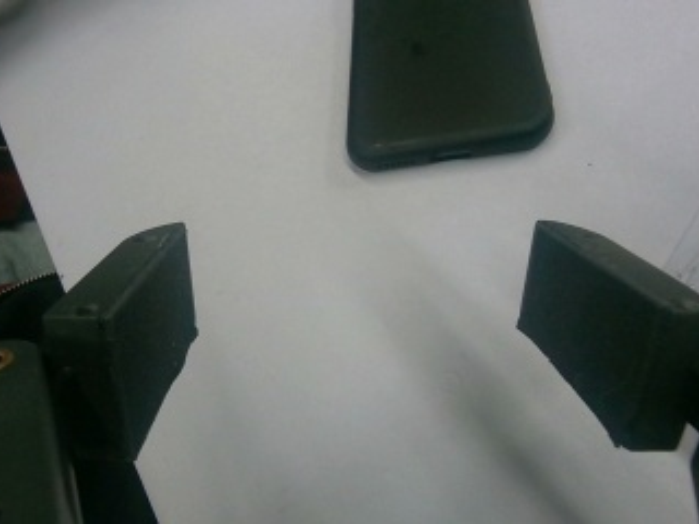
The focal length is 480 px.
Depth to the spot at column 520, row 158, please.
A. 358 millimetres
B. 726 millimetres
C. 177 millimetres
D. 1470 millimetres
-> C
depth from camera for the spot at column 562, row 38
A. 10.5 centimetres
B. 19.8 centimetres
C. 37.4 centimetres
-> B
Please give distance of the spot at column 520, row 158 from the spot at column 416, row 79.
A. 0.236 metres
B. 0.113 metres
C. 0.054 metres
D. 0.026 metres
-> C
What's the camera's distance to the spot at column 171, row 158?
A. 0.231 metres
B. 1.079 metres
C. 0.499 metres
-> A
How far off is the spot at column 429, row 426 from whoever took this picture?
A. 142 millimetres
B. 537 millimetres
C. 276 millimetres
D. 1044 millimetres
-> A
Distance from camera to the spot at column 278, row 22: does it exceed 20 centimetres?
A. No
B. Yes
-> B
